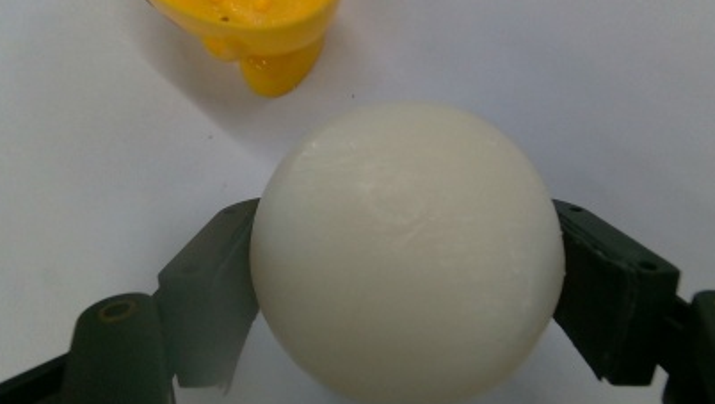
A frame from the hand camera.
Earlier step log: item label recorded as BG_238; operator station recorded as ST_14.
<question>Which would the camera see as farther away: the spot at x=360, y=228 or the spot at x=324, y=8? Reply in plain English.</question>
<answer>I think the spot at x=324, y=8.</answer>
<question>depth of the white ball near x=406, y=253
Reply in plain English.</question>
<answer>6.9 cm.</answer>
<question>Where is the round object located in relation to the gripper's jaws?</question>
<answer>The round object is between the two jaws of the gripper.</answer>
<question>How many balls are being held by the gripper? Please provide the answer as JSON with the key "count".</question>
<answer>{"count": 1}</answer>
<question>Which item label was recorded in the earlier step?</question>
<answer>The label was BG_238.</answer>
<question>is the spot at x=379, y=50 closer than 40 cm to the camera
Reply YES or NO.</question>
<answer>YES.</answer>
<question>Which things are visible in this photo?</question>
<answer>A white ball, a dark two-jawed gripper, and part of a glossy yellow object are visible on a pale surface.</answer>
